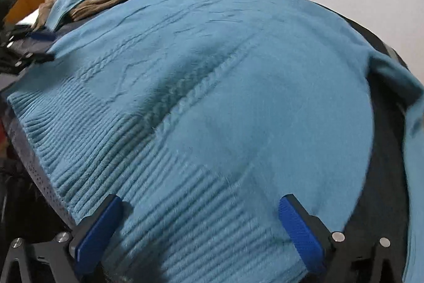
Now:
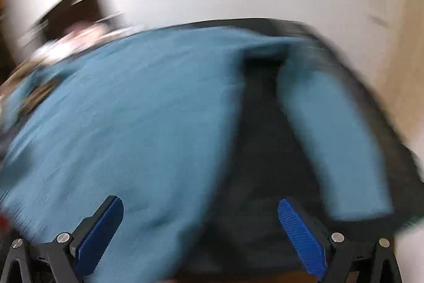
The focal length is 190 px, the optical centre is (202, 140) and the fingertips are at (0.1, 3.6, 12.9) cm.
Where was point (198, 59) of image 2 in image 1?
[323, 37]
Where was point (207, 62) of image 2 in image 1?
[334, 47]
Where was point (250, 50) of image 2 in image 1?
[376, 60]
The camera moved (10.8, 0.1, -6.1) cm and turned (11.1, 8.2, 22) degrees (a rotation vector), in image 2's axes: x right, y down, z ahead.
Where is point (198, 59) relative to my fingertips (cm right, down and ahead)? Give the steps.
In image 1: (323, 37)
Lens distortion: too large to triangulate
Estimated depth ≈ 31.2 cm
Right of the camera ≈ -0.8 cm
Down from the camera ≈ -14.2 cm
From the fingertips = (right, down, depth) - fingertips = (-0.8, -14.2, 31.2) - (0.1, 3.6, 12.9) = (-0.9, -17.8, 18.3) cm
Between the fingers? no
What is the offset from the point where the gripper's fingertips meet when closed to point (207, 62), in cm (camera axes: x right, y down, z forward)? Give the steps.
In image 1: (334, 47)
Lens distortion: too large to triangulate
Estimated depth ≈ 30.3 cm
Right of the camera ≈ 0.9 cm
Down from the camera ≈ -13.2 cm
From the fingertips = (right, down, depth) - fingertips = (0.9, -13.2, 30.3) - (0.1, 3.6, 12.9) = (0.8, -16.8, 17.4) cm
Between the fingers? no
